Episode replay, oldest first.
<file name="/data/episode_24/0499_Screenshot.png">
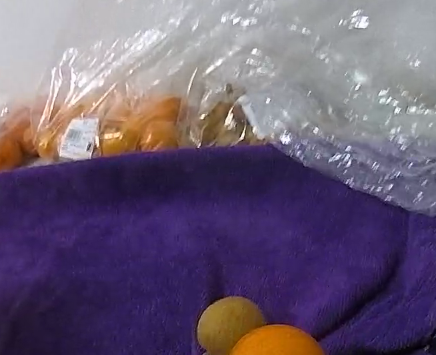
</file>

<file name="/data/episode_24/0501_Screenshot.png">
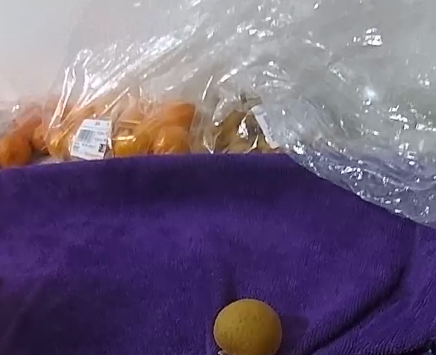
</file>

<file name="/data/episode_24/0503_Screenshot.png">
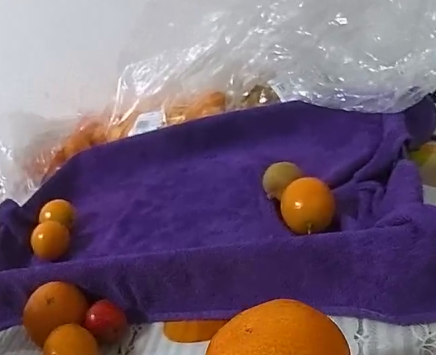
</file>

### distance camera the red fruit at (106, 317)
0.206 m.

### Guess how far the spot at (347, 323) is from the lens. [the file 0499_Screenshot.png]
0.153 m.

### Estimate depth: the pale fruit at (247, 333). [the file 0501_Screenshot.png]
0.150 m.

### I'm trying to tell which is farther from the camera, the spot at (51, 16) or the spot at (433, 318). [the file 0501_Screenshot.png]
The spot at (51, 16).

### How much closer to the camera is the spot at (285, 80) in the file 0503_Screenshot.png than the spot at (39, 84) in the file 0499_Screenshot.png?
0.094 m.

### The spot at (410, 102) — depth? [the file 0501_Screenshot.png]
0.220 m.

